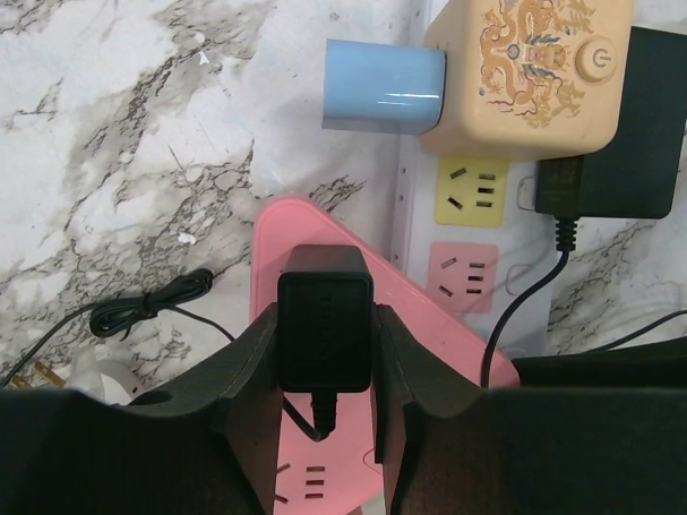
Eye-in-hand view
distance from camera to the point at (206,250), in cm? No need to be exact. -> 22 centimetres
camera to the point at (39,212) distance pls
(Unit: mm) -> 214 millimetres
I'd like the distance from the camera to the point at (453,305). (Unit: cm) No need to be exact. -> 22 centimetres
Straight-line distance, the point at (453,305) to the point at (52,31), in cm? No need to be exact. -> 22 centimetres
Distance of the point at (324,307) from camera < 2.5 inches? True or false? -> False
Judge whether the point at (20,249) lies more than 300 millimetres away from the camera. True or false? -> False
